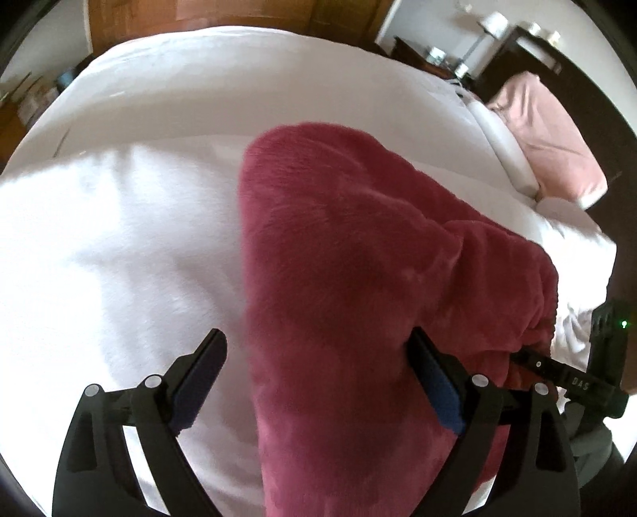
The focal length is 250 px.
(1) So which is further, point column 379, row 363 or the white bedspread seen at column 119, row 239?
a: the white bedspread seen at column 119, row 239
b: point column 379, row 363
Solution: a: the white bedspread seen at column 119, row 239
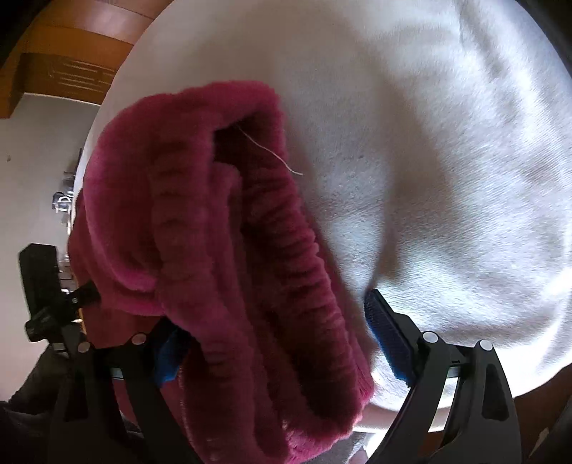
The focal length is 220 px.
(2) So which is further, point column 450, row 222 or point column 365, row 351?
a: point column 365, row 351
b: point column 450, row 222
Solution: a: point column 365, row 351
